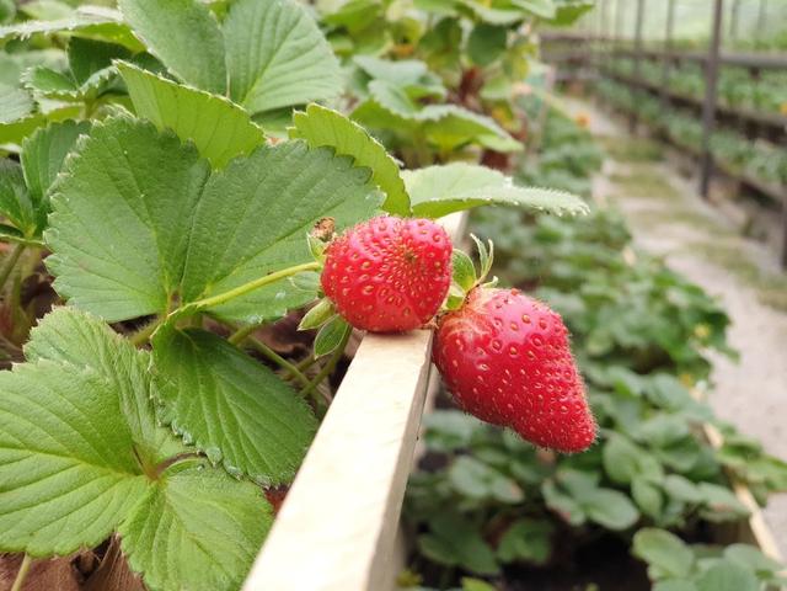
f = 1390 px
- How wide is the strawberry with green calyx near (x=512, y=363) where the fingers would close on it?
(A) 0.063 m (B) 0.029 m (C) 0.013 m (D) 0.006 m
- (B)
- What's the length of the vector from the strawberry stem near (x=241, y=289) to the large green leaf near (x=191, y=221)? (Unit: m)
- 0.022 m.
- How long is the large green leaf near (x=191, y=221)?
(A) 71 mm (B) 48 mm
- (A)
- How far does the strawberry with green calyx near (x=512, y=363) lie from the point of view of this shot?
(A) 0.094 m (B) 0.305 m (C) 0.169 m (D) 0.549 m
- (B)
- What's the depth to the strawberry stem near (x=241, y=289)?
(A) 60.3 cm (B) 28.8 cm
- (B)
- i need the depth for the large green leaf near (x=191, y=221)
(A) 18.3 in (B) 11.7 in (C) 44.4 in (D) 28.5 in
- (B)
